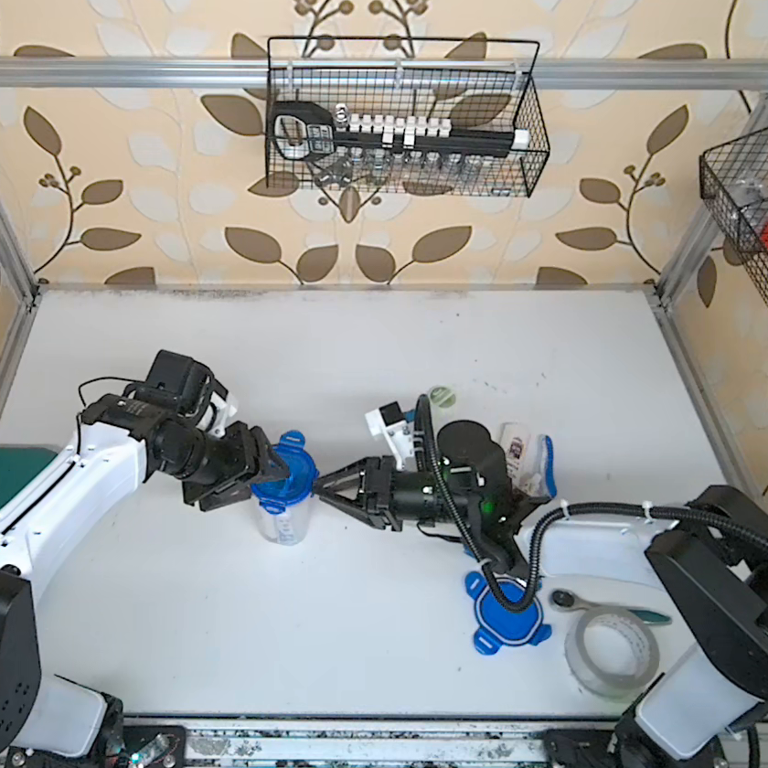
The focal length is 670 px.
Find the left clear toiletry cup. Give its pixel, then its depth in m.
(288, 528), 0.871 m
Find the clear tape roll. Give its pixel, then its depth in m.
(612, 653), 0.831 m
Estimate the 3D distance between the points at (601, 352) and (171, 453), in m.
0.80
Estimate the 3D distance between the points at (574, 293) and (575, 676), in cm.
67.4
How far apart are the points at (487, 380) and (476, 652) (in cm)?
42.8
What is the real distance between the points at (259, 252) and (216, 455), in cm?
54.9
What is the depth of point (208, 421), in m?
0.79
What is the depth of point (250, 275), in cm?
123.6
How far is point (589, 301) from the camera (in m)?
1.22
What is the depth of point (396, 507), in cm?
76.2
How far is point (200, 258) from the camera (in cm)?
120.6
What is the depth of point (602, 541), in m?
0.57
